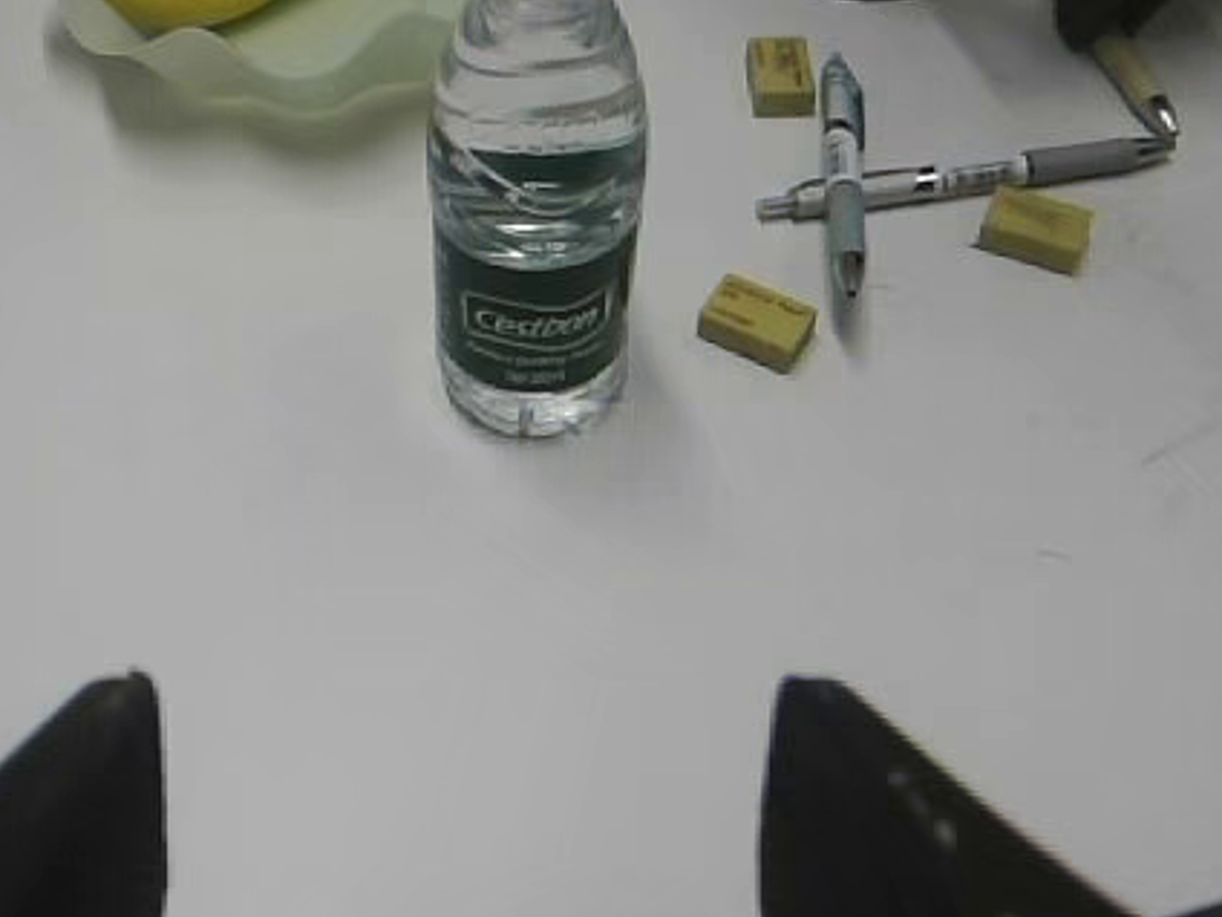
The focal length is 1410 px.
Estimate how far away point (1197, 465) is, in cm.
41.9
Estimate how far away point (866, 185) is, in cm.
48.9
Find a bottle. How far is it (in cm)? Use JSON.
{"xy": [537, 96], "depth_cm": 34.2}
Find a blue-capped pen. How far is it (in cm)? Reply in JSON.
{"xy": [840, 96], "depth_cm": 50.6}
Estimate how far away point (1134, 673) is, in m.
0.38
